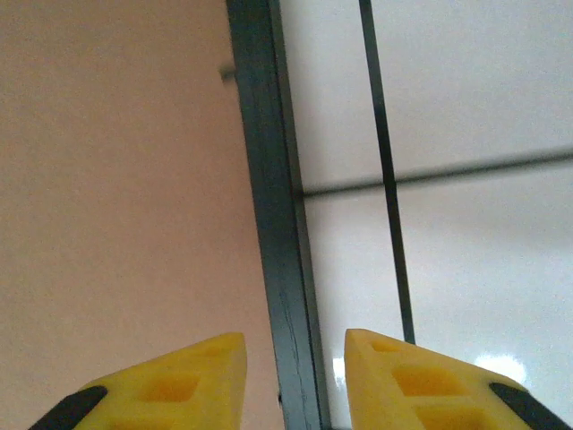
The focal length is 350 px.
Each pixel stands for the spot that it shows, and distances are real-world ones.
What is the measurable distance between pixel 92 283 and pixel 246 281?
8.2cm

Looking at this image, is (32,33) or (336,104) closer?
(336,104)

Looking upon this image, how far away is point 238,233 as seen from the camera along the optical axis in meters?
0.14

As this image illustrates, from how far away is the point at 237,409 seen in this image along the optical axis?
81 mm

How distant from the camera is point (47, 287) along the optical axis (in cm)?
18.0

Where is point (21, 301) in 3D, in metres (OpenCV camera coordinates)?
(-0.142, 0.044, 0.188)

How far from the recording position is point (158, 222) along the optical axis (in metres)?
0.15

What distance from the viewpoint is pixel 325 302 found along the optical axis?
13.9 cm

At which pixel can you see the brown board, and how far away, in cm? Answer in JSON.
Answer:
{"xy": [117, 179], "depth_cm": 15.7}

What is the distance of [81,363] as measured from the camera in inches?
7.17

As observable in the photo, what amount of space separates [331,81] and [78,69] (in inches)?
4.45

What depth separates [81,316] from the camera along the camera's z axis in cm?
17.7

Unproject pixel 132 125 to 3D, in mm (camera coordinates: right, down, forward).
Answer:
(-66, -40, 151)

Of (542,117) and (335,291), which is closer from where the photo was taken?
(542,117)

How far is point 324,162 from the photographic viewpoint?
131 mm

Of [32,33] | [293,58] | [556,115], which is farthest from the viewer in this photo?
[32,33]

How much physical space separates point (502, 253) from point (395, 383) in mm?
79

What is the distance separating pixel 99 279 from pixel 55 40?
110 mm
